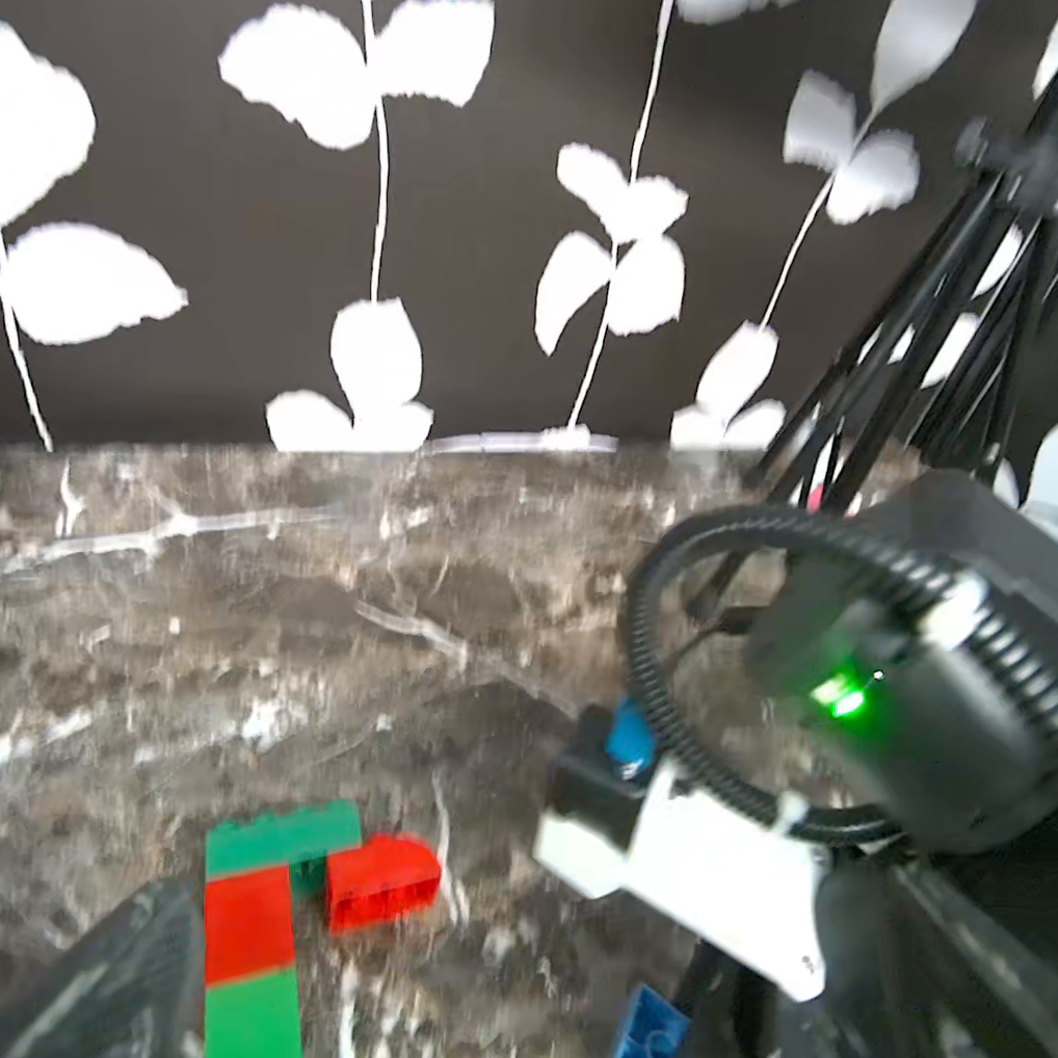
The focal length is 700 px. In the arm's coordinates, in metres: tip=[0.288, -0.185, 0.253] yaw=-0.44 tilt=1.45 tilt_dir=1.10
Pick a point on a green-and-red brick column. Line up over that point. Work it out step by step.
Green-and-red brick column: pixel (250, 966)
Where the gripper would land: below the picture
Offset right in the picture ≈ -0.060 m
Offset up in the picture ≈ 0.077 m
Picture right, in the arm's axes = (cos(yaw), sin(yaw)) = (cos(-0.44), sin(-0.44)) = (0.905, -0.426)
Picture up, in the arm's axes = (-sin(yaw), cos(yaw)) = (0.426, 0.905)
Move = offset right × picture right + offset up × picture up = -0.060 × (0.905, -0.426) + 0.077 × (0.426, 0.905) = (-0.021, 0.095) m
New position = tip + move = (0.288, -0.185) + (-0.021, 0.095) = (0.267, -0.090) m
Length of the move = √((-0.021)² + 0.095²) = 0.097 m
Lined up before the move (within 0.02 m)? 0.097 ≥ 0.02, so no
